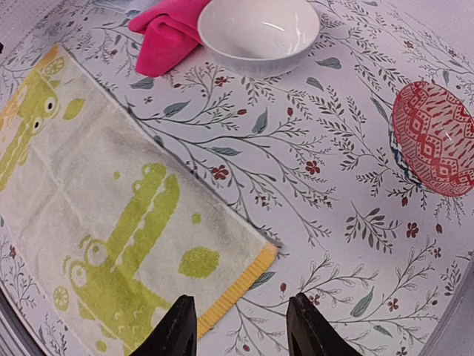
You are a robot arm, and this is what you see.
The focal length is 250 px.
To reach the hot pink towel at 168,25, the red patterned bowl at 433,125 would have to move horizontally in the image, toward the left.
Sliding the hot pink towel at 168,25 over to the red patterned bowl at 433,125 would move it in the image in this vertical direction: down.
Going from the white bowl at 259,38 to the red patterned bowl at 433,125 in camera left/right, up/down and forward/back terms: 19.4 cm right, 9.7 cm down and 3.3 cm back.
